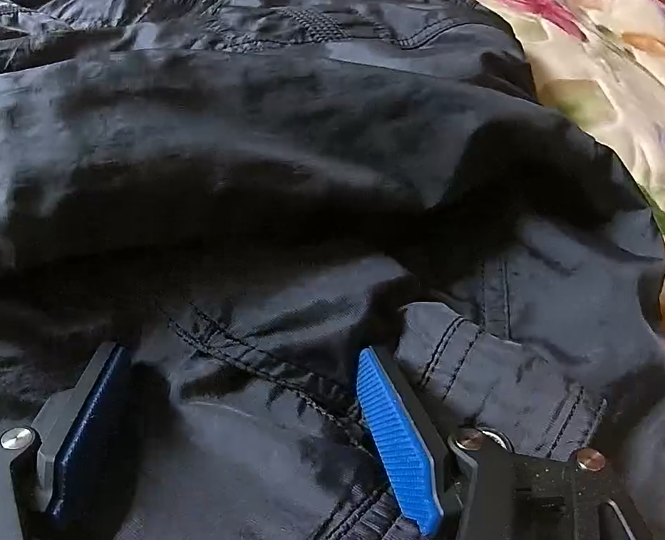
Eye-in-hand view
If I'm looking through this camera, how far away is the point at <168, 293>? [m]
0.119

Who is nearer to the camera, the point at <291, 268> or the point at <35, 206>?
point at <35, 206>

So is the point at <23, 232> further from the camera than 0.2m, would you say? (Y/N)
N

how far away is the point at <289, 528> from the camera in this shot
[m]
0.087

So how far away from us is the point at <276, 221> in this picture? [m]
0.130

Please compute the straight-line distance between the point at <35, 206> and the point at <23, 232>. [m]
0.008

I want to know how far the point at <415, 450> is from the camera. [m]
0.079

need distance the point at <289, 528> to the point at <168, 293>
[m]
0.071

